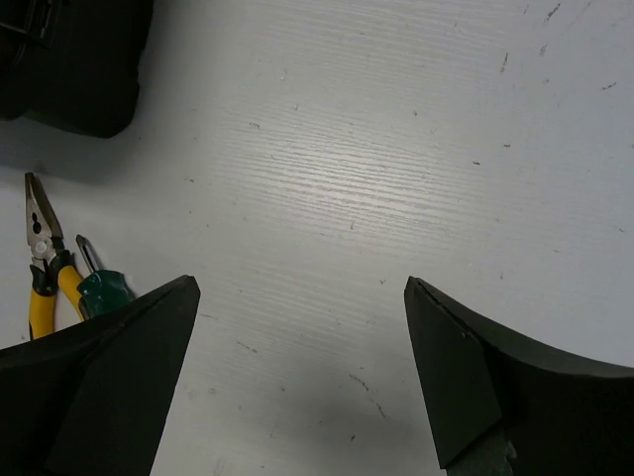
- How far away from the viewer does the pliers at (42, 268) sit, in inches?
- 11.1 inches
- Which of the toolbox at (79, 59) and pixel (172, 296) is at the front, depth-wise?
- pixel (172, 296)
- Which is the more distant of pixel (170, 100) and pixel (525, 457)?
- pixel (170, 100)
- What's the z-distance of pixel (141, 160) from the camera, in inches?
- 11.3 inches
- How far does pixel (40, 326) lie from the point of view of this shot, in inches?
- 11.0 inches
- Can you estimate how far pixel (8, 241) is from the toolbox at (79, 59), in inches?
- 6.6 inches
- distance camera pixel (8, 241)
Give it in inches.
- 11.8 inches
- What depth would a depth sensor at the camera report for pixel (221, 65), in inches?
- 11.0 inches
